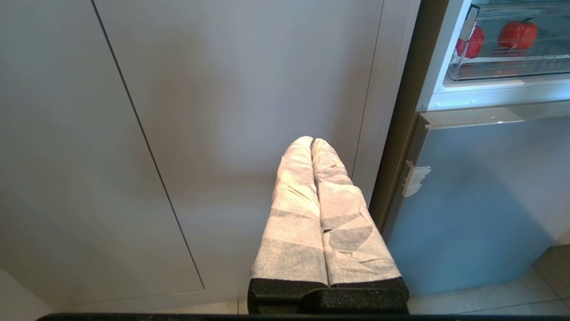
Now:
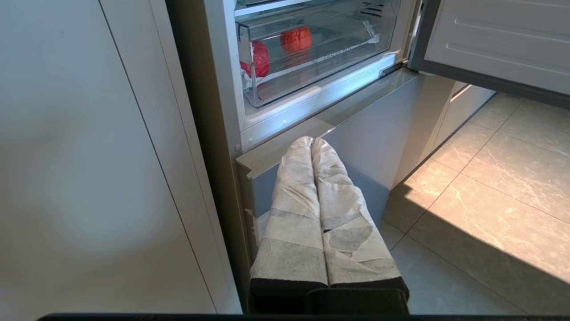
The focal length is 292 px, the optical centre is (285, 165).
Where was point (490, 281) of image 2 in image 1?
out of view
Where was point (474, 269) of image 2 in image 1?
out of view
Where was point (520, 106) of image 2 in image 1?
out of view
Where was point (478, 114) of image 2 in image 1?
out of view
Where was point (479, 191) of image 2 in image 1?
out of view
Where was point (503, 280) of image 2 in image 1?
out of view
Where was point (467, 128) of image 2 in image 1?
out of view
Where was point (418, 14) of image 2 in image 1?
out of view
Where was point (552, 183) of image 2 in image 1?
out of view
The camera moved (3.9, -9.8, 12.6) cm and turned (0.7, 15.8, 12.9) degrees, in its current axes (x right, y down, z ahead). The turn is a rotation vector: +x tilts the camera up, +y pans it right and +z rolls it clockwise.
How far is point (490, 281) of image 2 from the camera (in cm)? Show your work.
Match in image 1: out of view, so can't triangulate
Depth by eye ≈ 115.3 cm
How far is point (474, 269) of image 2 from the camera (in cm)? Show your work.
Match in image 1: out of view, so can't triangulate
Depth by eye ≈ 119.6 cm
